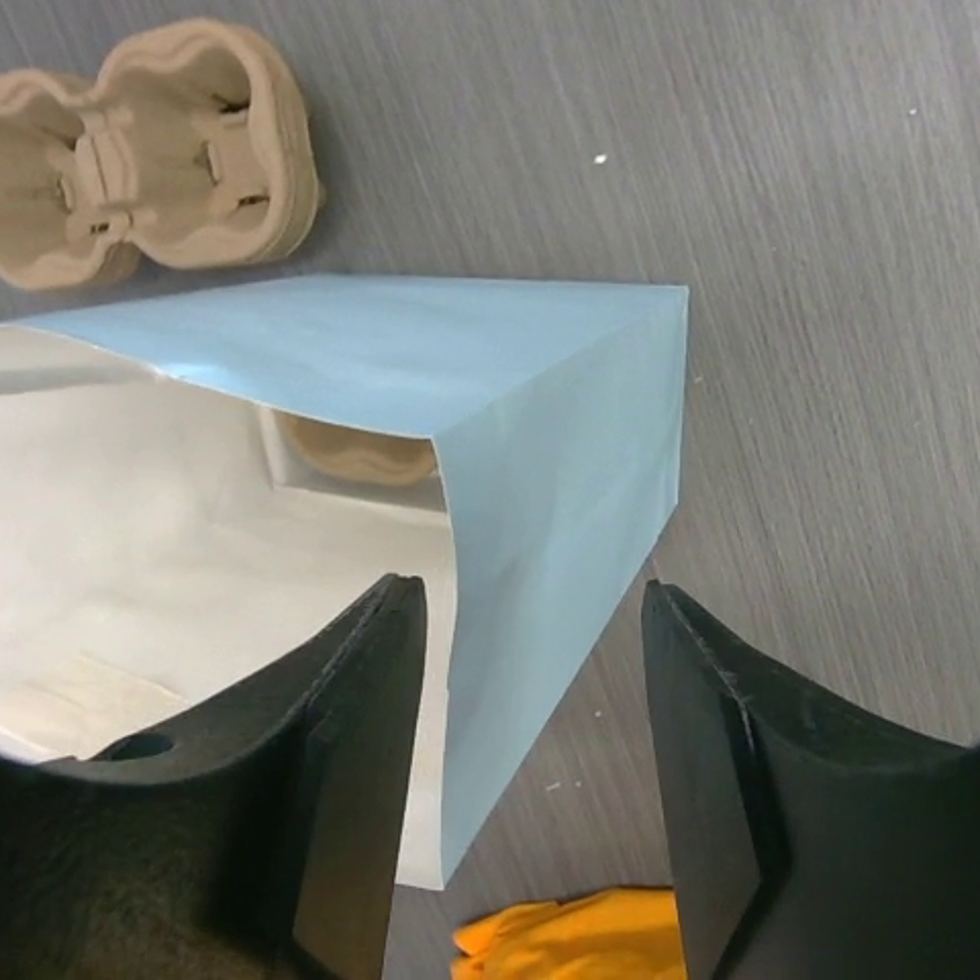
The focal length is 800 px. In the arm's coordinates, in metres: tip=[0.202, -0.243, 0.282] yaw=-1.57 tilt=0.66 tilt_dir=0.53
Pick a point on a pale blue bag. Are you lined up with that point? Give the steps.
Pale blue bag: at (544, 386)
Spot straight below the gripper: (736, 370)
Error right in the image ≈ -0.019 m
Error up in the image ≈ 0.027 m
Image right, in the arm's axes = (cos(yaw), sin(yaw)) = (cos(-1.57), sin(-1.57)) = (0.001, -1.000)
Image up, in the arm's axes = (-sin(yaw), cos(yaw)) = (1.000, 0.001)
Move = error right × image right + error up × image up = -0.019 × (0.001, -1.000) + 0.027 × (1.000, 0.001) = (0.027, 0.019) m
New position = tip + move = (0.202, -0.243) + (0.027, 0.019) = (0.229, -0.224) m
Distance to move = √(0.027² + 0.019²) = 0.033 m
Lined up (within 0.02 m)? 0.033 ≥ 0.02, so no
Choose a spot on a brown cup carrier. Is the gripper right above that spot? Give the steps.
Brown cup carrier: at (176, 162)
Spot straight below the gripper: (736, 370)
Error right in the image ≈ -0.285 m
Error up in the image ≈ 0.097 m
Image right, in the arm's axes = (cos(yaw), sin(yaw)) = (cos(-1.57), sin(-1.57)) = (0.001, -1.000)
Image up, in the arm's axes = (-sin(yaw), cos(yaw)) = (1.000, 0.001)
Move = error right × image right + error up × image up = -0.285 × (0.001, -1.000) + 0.097 × (1.000, 0.001) = (0.097, 0.285) m
New position = tip + move = (0.202, -0.243) + (0.097, 0.285) = (0.299, 0.042) m
Distance to move = √(0.097² + 0.285²) = 0.301 m
Lined up (within 0.02 m)? 0.301 ≥ 0.02, so no
